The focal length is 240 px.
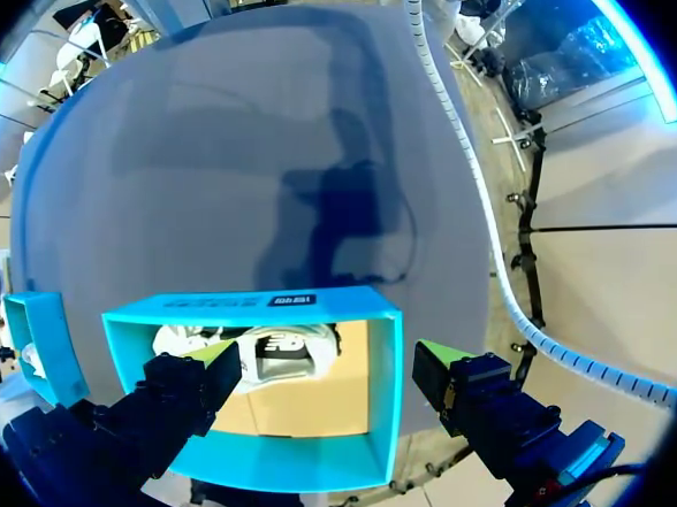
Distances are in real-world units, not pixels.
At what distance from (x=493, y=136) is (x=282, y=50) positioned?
4.894 feet

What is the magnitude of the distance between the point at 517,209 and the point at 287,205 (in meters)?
1.569

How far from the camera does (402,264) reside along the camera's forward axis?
0.371m

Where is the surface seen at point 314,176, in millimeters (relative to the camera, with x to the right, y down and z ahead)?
(-35, -117, 355)

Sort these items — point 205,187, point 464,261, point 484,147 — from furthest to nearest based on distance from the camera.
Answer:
point 484,147, point 464,261, point 205,187

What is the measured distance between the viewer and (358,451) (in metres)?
0.321

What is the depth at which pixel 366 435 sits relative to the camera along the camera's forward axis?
1.206 ft

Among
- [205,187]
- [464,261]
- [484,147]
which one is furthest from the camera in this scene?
[484,147]

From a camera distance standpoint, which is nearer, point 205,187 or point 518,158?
point 205,187

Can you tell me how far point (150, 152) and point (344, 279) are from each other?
428mm

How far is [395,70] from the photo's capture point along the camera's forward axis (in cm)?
35.9

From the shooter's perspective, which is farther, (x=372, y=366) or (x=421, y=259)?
(x=421, y=259)

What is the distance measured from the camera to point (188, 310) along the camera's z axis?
242 mm

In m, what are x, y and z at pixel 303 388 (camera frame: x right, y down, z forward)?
(-0.057, 0.225, 0.360)

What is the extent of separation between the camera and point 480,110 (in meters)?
1.218

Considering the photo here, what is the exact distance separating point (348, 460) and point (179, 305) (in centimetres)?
36.3

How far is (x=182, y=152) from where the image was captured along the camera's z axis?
0.332 m

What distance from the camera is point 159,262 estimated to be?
1.099 feet

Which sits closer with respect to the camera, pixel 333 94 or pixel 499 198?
pixel 333 94

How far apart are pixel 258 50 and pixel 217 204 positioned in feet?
1.070

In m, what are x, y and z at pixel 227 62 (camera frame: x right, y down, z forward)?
(-0.213, -0.375, 0.329)

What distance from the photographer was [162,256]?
1.100 ft

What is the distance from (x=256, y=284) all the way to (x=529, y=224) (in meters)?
1.581
